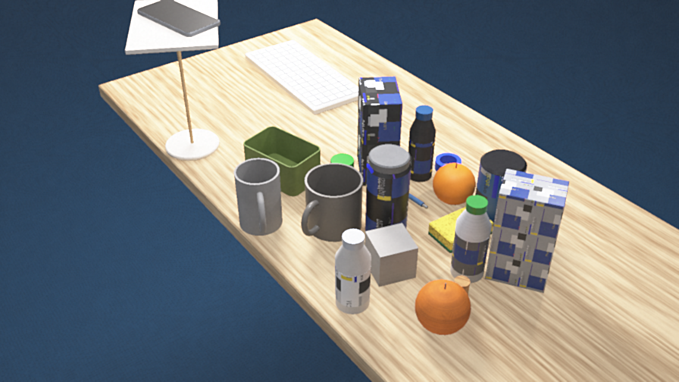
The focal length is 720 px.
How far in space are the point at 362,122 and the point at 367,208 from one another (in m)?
0.16

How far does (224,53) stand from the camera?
1.69 meters

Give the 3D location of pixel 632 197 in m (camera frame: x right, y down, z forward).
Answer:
(1.115, 0.025, 2.742)

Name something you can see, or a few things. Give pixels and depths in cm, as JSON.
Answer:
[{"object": "block", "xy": [392, 254], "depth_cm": 104.4}, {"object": "bin", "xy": [286, 154], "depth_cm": 133.3}, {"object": "box", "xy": [526, 230], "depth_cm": 100.9}, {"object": "phone", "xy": [178, 17], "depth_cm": 121.3}]

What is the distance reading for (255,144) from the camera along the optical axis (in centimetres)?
130.2

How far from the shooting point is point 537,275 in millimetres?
1049

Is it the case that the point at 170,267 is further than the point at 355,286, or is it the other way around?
the point at 170,267

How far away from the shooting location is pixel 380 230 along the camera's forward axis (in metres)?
1.09

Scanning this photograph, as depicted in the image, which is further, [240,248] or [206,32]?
[240,248]

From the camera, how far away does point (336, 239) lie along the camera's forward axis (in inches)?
45.42

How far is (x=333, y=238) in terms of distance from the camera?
3.778ft

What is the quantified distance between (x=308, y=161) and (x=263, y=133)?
0.12 meters

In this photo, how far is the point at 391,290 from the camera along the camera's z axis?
106.9cm

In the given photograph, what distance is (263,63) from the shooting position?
1610 millimetres

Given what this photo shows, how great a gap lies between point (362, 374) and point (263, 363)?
29.3 cm

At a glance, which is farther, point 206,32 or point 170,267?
point 170,267

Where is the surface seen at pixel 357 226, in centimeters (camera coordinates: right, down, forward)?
(2.9, 5.7, 116.1)

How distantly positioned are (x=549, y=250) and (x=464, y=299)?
0.15 meters
